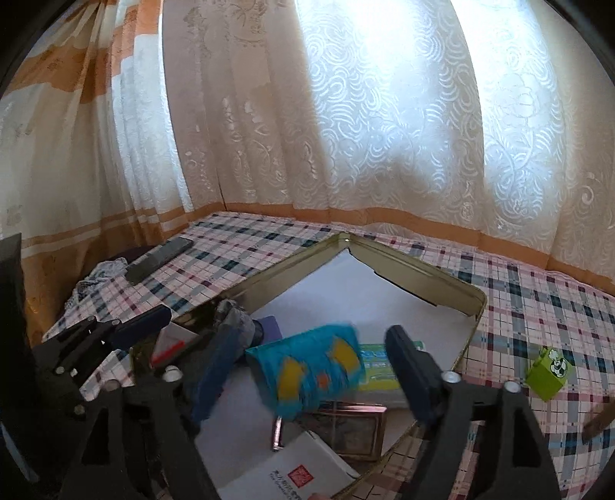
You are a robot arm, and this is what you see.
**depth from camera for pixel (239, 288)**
Approximately 9.0 in.

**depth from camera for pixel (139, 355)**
Approximately 6.5 in.

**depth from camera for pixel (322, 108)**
Approximately 12.5 in.

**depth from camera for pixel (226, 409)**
Approximately 6.3 in.

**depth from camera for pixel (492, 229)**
Approximately 11.7 in.

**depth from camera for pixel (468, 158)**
Approximately 10.0 in.

